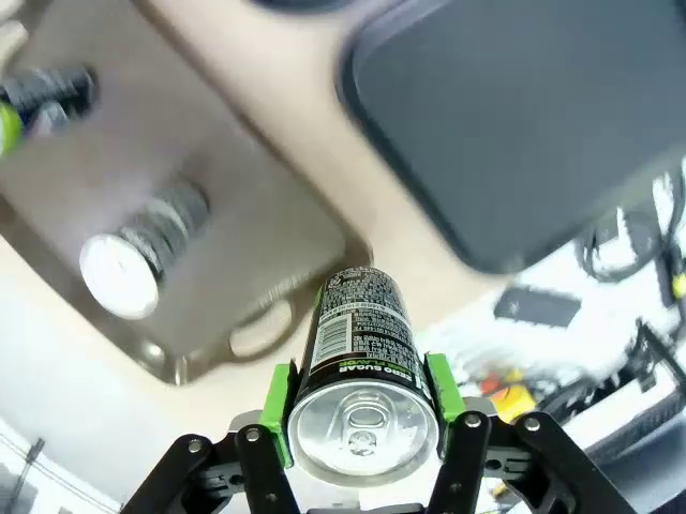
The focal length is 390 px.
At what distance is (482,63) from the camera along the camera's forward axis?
24.6 cm

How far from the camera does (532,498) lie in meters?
0.092

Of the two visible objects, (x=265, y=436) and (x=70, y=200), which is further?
(x=70, y=200)

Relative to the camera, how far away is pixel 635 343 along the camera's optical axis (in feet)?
1.891

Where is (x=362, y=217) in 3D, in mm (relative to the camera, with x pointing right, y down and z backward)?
(10, -49, -317)

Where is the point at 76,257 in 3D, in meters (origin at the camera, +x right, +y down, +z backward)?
(-0.278, -0.020, -0.326)

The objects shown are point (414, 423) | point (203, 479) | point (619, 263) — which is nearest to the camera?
point (203, 479)

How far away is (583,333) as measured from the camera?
0.618 metres

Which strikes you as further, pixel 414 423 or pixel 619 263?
pixel 619 263

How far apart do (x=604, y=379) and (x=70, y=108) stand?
974 mm

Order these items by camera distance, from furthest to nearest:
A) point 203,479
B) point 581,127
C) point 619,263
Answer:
point 619,263 > point 581,127 > point 203,479

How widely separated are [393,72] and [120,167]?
0.234m

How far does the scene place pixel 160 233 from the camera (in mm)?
219

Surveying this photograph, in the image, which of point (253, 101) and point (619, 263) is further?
point (619, 263)

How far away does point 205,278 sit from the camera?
34.5cm

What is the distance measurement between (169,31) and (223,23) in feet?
0.138

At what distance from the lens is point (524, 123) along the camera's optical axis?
0.892 ft

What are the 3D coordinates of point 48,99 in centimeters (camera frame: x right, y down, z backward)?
(-20.2, -11.9, -18.2)

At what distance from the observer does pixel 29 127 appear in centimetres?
17.2

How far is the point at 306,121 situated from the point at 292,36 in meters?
0.065

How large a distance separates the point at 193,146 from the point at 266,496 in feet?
0.883

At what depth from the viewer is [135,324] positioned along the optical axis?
375mm

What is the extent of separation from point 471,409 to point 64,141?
14.21 inches
